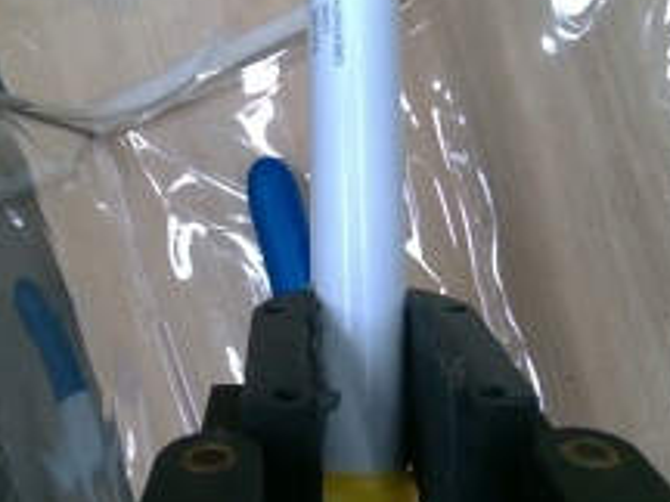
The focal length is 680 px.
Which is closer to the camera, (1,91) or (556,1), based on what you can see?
(556,1)

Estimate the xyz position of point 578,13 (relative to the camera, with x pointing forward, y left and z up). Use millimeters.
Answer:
(199, -69, 67)

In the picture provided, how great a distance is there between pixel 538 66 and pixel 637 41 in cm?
2.7

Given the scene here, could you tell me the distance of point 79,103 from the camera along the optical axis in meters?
0.220

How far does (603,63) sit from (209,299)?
0.443 feet

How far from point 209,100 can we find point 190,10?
0.095 ft

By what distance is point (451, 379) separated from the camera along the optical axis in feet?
0.265

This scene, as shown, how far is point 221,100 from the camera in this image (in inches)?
8.39

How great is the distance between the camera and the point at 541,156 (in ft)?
0.655

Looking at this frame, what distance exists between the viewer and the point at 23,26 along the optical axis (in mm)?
223

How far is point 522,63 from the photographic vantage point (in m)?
0.201

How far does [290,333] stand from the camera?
9.4 centimetres

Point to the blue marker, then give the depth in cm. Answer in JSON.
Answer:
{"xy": [277, 221], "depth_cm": 19.9}

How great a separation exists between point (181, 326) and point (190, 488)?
0.505 feet

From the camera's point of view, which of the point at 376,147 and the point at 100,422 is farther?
the point at 100,422

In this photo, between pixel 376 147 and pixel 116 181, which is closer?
pixel 376 147

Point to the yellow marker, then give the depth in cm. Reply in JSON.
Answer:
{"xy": [355, 237], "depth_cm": 11.3}

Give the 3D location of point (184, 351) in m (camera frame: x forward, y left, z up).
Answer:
(0.214, 0.049, -0.033)

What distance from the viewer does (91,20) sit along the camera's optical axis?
0.220 m
